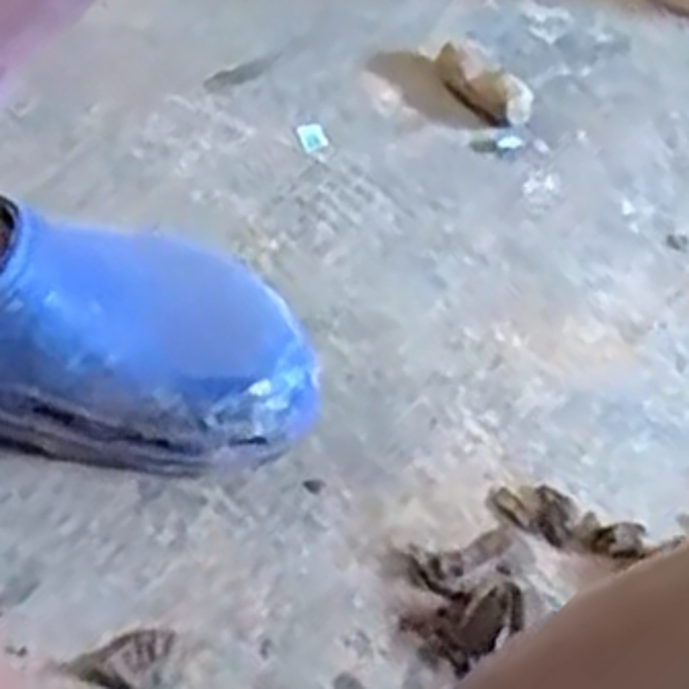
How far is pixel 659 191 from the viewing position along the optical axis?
0.724 metres

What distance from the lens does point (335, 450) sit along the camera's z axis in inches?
24.21

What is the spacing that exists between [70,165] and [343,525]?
0.245 m

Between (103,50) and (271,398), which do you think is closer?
(271,398)

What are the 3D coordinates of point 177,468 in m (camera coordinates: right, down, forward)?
(-0.070, 0.052, 0.591)

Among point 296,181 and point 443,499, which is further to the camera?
point 296,181

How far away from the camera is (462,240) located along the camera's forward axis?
69.2 centimetres

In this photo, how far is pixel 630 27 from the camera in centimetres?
79.6

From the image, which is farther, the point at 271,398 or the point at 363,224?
the point at 363,224

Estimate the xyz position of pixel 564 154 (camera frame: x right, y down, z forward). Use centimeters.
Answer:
(11.6, -10.0, 73.2)

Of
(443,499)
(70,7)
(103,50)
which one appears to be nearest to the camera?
(70,7)

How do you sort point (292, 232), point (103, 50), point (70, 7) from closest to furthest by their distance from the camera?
point (70, 7) → point (292, 232) → point (103, 50)

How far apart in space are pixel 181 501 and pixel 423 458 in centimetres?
10.7

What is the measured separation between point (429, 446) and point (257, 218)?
15.4 centimetres

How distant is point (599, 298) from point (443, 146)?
0.123 m

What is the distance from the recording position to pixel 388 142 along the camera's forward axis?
0.732 m

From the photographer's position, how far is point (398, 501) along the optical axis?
60.2cm

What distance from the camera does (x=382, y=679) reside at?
0.553 metres

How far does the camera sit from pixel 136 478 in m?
0.595

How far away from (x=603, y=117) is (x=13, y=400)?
1.189 feet

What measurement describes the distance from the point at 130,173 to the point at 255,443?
0.628 ft

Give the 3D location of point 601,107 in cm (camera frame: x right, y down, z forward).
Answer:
(14.1, -13.0, 76.0)

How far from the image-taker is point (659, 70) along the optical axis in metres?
0.769
